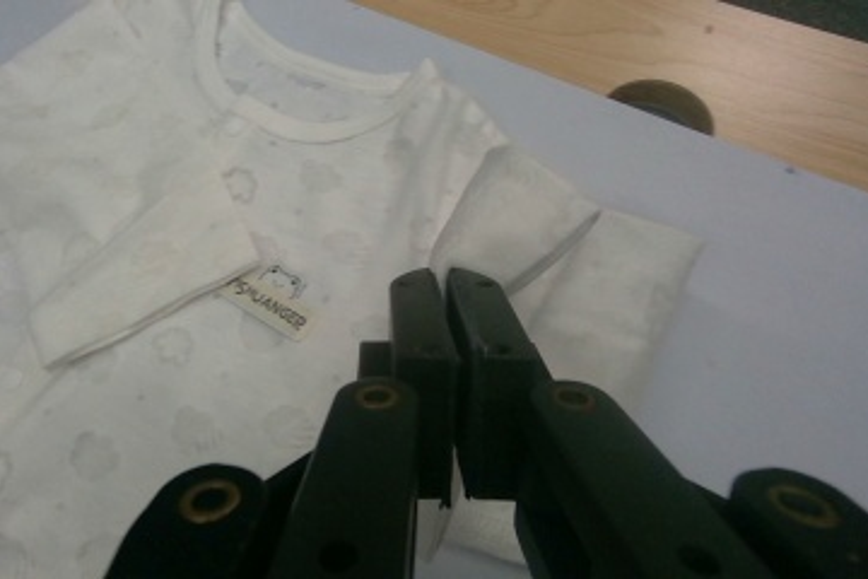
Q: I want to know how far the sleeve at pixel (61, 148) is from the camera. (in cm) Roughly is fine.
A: 23 centimeters
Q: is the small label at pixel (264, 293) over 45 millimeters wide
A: Nope
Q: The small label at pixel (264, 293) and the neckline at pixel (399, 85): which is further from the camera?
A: The neckline
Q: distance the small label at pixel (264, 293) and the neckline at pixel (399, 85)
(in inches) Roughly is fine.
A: 4 inches
